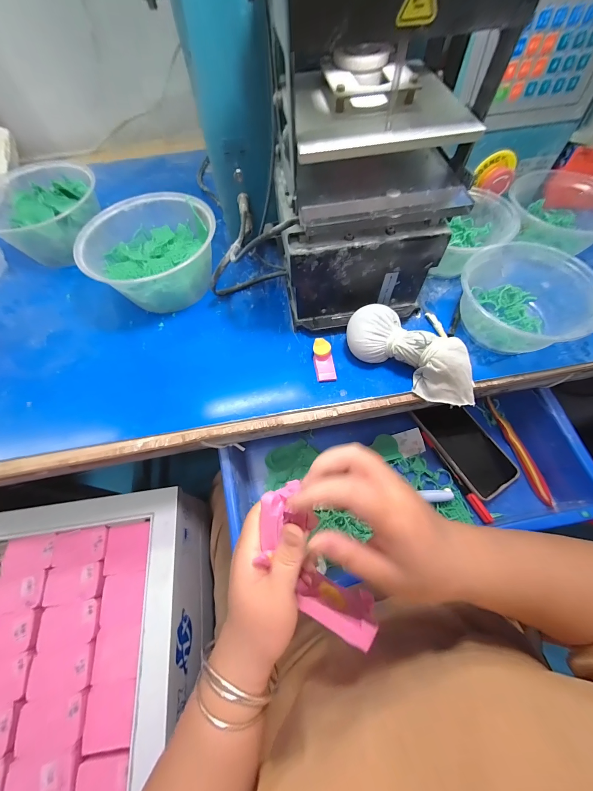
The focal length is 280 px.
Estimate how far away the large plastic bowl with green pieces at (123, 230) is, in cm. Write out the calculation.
Edge pixels: (73, 253), (212, 253)
Real size ≈ 18.7 cm
Size in pixels = 212 - 73 = 139 px
Depth = focal length · real size / size in pixels = 280 · 18.7 / 139 = 37.7 cm
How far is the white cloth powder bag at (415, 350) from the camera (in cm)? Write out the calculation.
Edge pixels: (346, 327), (473, 384)
Real size ≈ 15.1 cm
Size in pixels = √((473 - 346)² + (384 - 327)²) = 139 px
Depth = focal length · real size / size in pixels = 280 · 15.1 / 139 = 30.4 cm
